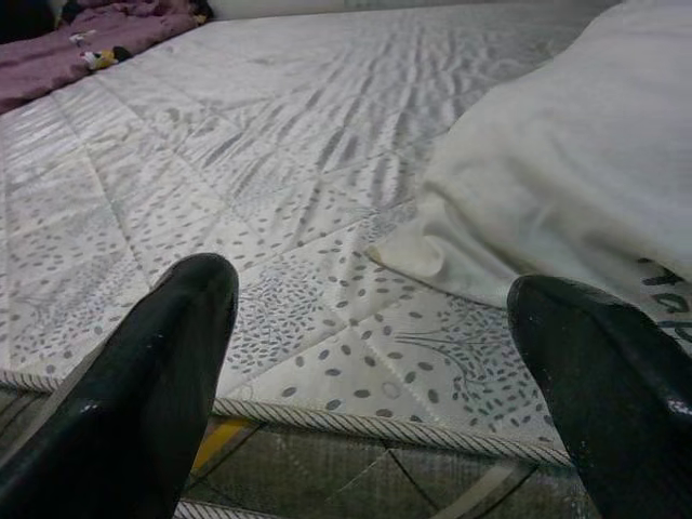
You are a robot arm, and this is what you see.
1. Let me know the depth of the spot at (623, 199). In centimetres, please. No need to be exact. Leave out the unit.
21
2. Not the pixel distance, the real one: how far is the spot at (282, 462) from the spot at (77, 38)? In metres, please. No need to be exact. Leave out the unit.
1.38
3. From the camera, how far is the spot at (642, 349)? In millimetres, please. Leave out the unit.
64
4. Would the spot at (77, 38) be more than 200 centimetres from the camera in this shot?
No.
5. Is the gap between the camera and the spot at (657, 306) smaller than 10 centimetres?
No.
